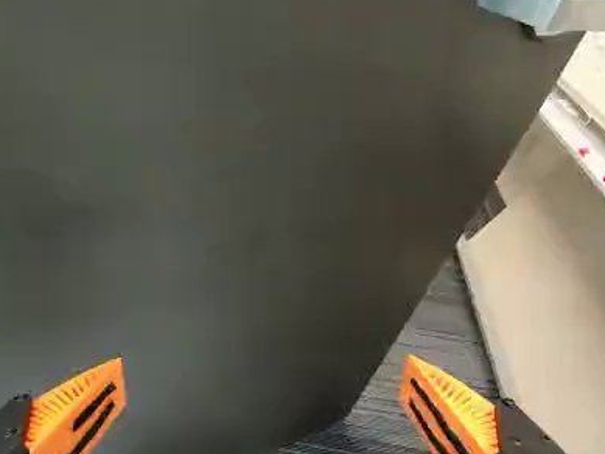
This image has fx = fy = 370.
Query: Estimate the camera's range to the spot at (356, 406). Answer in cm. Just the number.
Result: 104.5
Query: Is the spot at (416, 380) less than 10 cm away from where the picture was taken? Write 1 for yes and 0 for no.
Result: 0
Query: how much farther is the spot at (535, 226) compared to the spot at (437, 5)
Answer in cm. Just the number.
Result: 101.5
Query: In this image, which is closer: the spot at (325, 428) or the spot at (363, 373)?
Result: spot at (363, 373)
